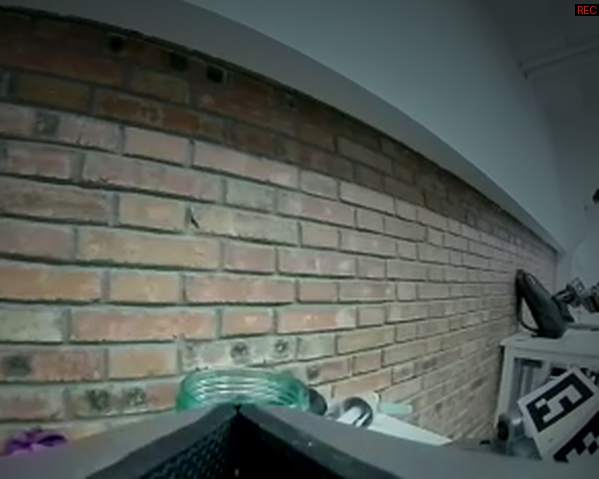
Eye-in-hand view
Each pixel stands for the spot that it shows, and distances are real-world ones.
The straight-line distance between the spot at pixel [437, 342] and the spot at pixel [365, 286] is 456 mm.
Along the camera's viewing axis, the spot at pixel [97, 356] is 366 mm out.
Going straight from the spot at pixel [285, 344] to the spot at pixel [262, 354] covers 55 mm.
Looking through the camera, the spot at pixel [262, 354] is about 557 mm away.
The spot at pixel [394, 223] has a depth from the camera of 882 mm.
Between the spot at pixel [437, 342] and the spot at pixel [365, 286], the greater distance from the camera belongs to the spot at pixel [437, 342].
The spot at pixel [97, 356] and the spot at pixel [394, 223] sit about 783 mm from each other.
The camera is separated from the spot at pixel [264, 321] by 566 mm.
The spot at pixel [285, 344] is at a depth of 593 mm.
